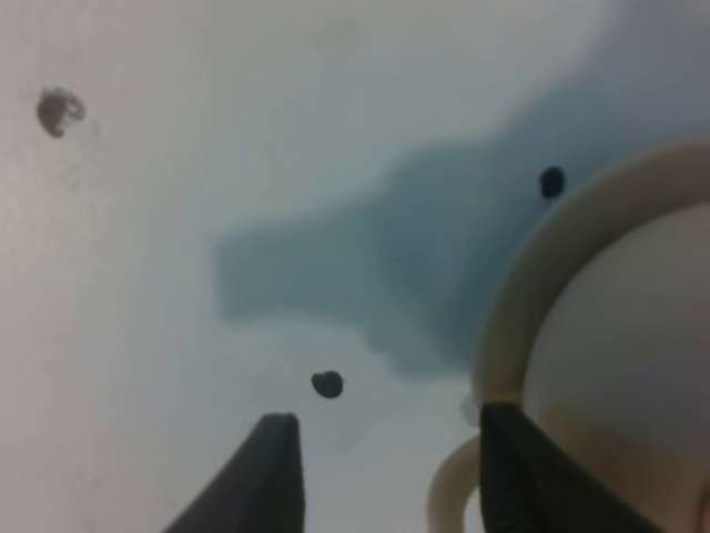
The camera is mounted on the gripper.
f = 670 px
Determine whether the surface at (239, 194) is positioned at a distance of less than 10 centimetres from the camera.
Answer:
No
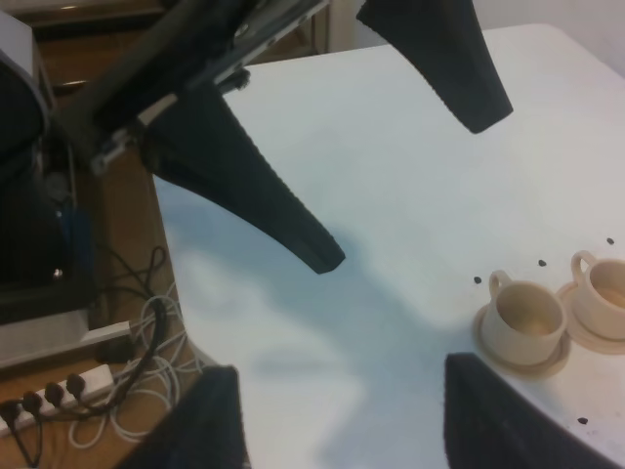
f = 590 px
Determine whether the surface at (598, 290) is positioned at a distance of less than 30 centimetres from the camera.
Answer:
No
